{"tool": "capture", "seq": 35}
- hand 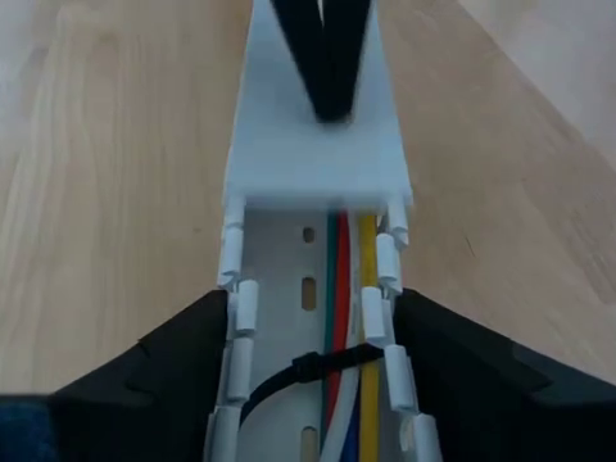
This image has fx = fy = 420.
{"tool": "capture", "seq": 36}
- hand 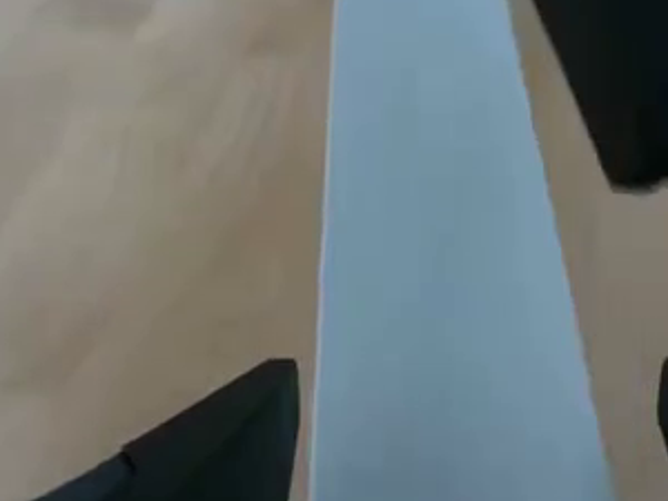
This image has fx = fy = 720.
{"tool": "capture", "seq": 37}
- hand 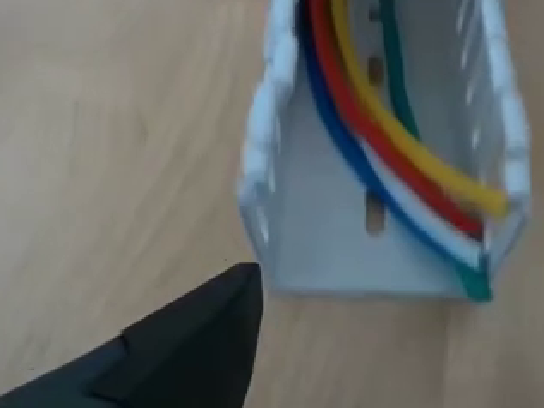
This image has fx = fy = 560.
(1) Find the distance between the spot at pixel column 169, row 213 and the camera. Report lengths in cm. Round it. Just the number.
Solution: 15
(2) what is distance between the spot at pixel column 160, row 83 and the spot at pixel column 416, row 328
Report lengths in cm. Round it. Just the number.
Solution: 10
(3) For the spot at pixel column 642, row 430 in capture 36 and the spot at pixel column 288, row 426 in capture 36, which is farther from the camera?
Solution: spot at pixel column 642, row 430 in capture 36
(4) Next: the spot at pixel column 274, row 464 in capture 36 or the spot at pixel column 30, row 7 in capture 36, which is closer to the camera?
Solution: spot at pixel column 274, row 464 in capture 36
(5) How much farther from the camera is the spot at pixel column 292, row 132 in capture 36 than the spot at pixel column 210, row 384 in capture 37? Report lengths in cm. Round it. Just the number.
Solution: 16
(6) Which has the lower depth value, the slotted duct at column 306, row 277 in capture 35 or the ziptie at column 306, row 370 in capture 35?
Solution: ziptie
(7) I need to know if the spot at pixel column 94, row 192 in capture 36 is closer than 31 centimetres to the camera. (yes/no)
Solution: yes
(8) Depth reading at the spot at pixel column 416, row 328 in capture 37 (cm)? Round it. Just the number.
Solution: 12
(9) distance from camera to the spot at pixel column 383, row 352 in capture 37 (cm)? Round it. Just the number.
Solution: 12
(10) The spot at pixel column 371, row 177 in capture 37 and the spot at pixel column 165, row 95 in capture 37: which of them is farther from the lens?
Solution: spot at pixel column 165, row 95 in capture 37
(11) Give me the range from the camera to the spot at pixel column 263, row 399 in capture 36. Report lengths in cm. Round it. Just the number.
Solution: 9
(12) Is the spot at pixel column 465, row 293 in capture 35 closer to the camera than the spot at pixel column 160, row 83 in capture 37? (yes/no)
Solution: yes
